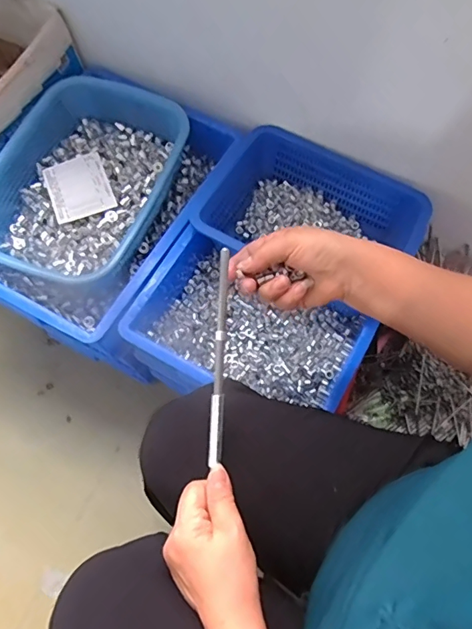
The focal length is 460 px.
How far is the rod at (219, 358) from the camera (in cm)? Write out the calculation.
Opposite edges: (224, 247), (214, 467)
Actual size ≈ 20.1 cm
Size in pixels = √((224 − 214)² + (467 − 247)²) = 220 px
Distance = focal length × actual size / size in pixels = 460 × 20.1 / 220 = 42.0 cm
